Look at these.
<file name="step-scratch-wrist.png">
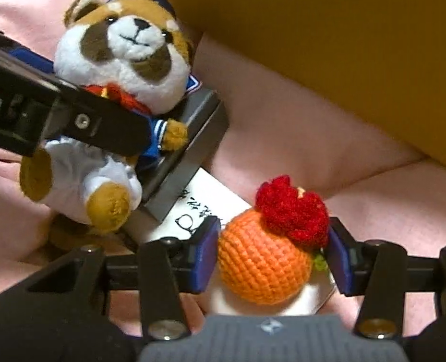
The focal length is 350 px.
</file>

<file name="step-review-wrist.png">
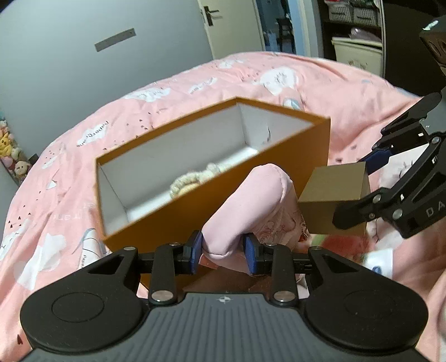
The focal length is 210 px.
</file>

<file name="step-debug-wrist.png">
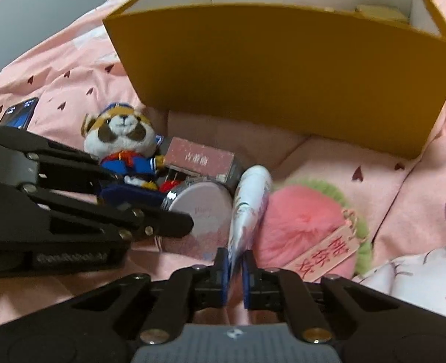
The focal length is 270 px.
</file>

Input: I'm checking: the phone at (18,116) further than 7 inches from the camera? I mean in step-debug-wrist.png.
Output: Yes.
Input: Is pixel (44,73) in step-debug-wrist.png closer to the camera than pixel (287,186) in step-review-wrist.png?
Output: No.
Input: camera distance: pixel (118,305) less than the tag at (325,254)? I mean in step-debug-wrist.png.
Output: Yes.
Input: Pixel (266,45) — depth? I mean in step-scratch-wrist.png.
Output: Approx. 6.9 inches.
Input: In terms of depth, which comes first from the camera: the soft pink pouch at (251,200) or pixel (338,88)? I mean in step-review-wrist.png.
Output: The soft pink pouch at (251,200).
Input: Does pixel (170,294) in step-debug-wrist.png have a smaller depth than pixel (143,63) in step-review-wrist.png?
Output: Yes.
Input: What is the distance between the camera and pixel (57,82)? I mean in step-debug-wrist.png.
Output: Approx. 12.3 inches.
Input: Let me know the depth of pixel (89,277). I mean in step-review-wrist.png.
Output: Approx. 2.4 inches.
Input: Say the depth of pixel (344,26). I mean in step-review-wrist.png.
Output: Approx. 52.4 inches.
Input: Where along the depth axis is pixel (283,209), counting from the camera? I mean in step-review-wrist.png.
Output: Approx. 6.1 inches.
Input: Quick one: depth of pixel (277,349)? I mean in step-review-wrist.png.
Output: Approx. 1.5 inches.
